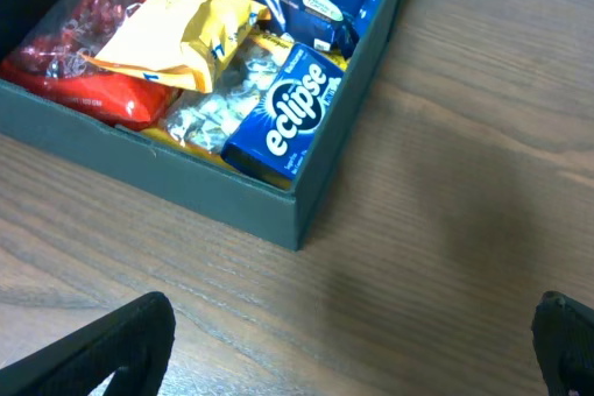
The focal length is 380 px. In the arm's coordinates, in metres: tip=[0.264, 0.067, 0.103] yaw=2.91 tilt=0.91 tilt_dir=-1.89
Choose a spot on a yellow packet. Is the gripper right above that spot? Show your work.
Yellow packet: at (174, 44)
Going straight down, the gripper lands at: (323, 350)
Offset right in the image ≈ -0.079 m
Offset up in the image ≈ 0.125 m
Image right, in the arm's axes = (cos(yaw), sin(yaw)) = (cos(2.91), sin(2.91)) = (-0.973, 0.230)
Image up, in the arm's axes = (-sin(yaw), cos(yaw)) = (-0.230, -0.973)
Move = offset right * image right + offset up * image up = -0.079 * (-0.973, 0.230) + 0.125 * (-0.230, -0.973) = (0.048, -0.140) m
Target = tip + move = (0.264, 0.067) + (0.048, -0.140) = (0.312, -0.073) m
Distance to move = sqrt(0.048^2 + (-0.140)^2) = 0.148 m
Lined up (within 0.02 m)? 0.148 >= 0.02, so no
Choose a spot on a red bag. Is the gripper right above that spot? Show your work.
Red bag: at (127, 100)
Going straight down, the gripper lands at: (323, 350)
Offset right in the image ≈ -0.104 m
Offset up in the image ≈ 0.109 m
Image right, in the arm's axes = (cos(yaw), sin(yaw)) = (cos(2.91), sin(2.91)) = (-0.973, 0.230)
Image up, in the arm's axes = (-sin(yaw), cos(yaw)) = (-0.230, -0.973)
Move = offset right * image right + offset up * image up = -0.104 * (-0.973, 0.230) + 0.109 * (-0.230, -0.973) = (0.076, -0.130) m
Target = tip + move = (0.264, 0.067) + (0.076, -0.130) = (0.340, -0.063) m
Distance to move = sqrt(0.076^2 + (-0.130)^2) = 0.151 m
Lined up (within 0.02 m)? 0.151 >= 0.02, so no
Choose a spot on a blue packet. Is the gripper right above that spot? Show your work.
Blue packet: at (270, 141)
Going straight down, the gripper lands at: (323, 350)
Offset right in the image ≈ -0.031 m
Offset up in the image ≈ 0.083 m
Image right, in the arm's axes = (cos(yaw), sin(yaw)) = (cos(2.91), sin(2.91)) = (-0.973, 0.230)
Image up, in the arm's axes = (-sin(yaw), cos(yaw)) = (-0.230, -0.973)
Move = offset right * image right + offset up * image up = -0.031 * (-0.973, 0.230) + 0.083 * (-0.230, -0.973) = (0.011, -0.088) m
Target = tip + move = (0.264, 0.067) + (0.011, -0.088) = (0.275, -0.021) m
Distance to move = sqrt(0.011^2 + (-0.088)^2) = 0.089 m
Lined up (within 0.02 m)? 0.089 >= 0.02, so no
